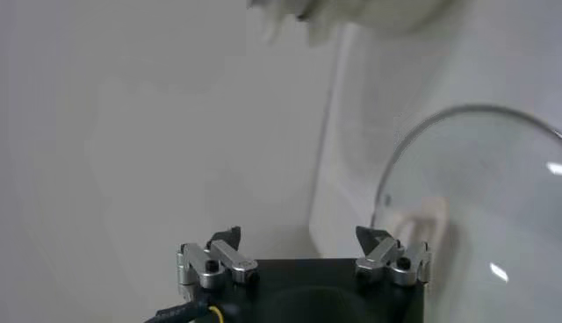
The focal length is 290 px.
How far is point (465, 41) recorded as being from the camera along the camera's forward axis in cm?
28.7

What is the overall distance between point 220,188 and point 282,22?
1.454 ft

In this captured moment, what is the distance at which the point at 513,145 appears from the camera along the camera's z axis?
22.8 centimetres

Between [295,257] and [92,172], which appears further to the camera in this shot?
[295,257]

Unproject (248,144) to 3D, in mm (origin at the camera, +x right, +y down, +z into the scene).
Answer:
(-75, -51, 675)

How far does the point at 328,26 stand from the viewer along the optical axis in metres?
0.322

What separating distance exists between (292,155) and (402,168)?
35.7cm

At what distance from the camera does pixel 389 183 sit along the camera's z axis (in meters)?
0.393

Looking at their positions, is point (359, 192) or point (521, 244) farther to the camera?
point (359, 192)

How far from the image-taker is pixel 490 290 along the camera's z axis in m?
0.233

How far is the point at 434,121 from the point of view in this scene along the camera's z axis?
0.320m

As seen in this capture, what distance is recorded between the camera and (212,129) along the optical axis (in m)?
0.652

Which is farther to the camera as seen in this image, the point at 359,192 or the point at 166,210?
the point at 166,210

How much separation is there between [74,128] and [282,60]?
0.465 meters

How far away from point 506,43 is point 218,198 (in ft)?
1.920

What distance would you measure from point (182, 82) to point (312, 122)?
12.03 inches

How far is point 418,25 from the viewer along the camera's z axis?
1.111 feet

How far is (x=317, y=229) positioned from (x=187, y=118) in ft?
1.252

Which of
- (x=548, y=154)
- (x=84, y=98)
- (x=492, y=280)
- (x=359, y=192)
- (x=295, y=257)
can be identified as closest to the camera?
(x=548, y=154)

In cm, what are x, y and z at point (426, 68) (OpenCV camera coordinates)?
(17.3, -11.6, 34.3)

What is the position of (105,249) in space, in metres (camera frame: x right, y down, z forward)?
(-0.399, 0.190, 0.655)

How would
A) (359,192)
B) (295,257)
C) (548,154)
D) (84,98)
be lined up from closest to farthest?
(548,154) → (359,192) → (84,98) → (295,257)

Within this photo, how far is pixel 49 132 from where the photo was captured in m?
0.589
